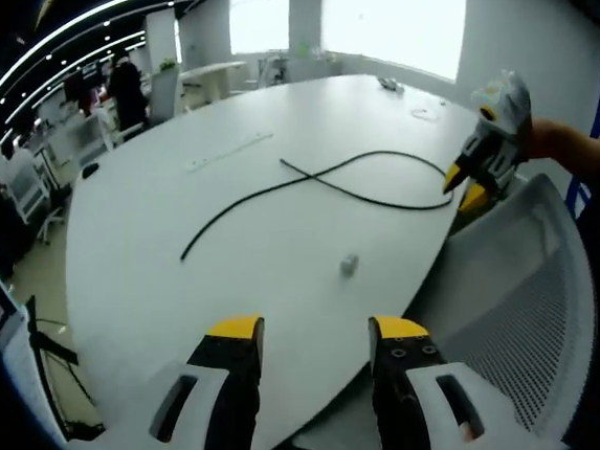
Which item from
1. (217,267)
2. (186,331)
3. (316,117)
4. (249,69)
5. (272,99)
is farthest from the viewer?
(249,69)

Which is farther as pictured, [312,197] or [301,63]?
[301,63]

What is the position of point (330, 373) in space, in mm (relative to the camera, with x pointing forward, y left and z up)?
(231, -34, -185)

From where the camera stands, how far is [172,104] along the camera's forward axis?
3.180 ft

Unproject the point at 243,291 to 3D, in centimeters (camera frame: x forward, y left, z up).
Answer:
(31.3, 8.5, -9.9)

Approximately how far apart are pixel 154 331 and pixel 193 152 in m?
0.537

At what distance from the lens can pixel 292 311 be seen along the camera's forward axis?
0.957 feet

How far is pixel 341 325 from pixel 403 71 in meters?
2.562

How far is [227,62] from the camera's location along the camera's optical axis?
340.9 cm

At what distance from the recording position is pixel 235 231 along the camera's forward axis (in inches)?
15.48

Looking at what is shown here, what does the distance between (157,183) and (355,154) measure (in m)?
0.553

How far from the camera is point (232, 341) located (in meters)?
0.083

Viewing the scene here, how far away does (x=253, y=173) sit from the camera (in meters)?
0.516

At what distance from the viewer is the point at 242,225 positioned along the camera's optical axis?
0.403 m

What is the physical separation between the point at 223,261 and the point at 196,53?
229.05 inches

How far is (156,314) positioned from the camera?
0.906ft

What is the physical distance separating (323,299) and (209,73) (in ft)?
13.081

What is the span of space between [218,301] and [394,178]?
0.466 meters

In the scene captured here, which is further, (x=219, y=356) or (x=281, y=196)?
(x=281, y=196)

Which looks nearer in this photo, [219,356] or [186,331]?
[219,356]

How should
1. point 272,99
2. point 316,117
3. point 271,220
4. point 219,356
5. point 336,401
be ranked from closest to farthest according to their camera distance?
point 219,356 < point 336,401 < point 271,220 < point 316,117 < point 272,99

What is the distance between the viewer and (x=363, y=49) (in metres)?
1.926

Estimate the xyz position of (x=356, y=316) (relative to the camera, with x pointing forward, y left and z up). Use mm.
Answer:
(283, -77, -128)
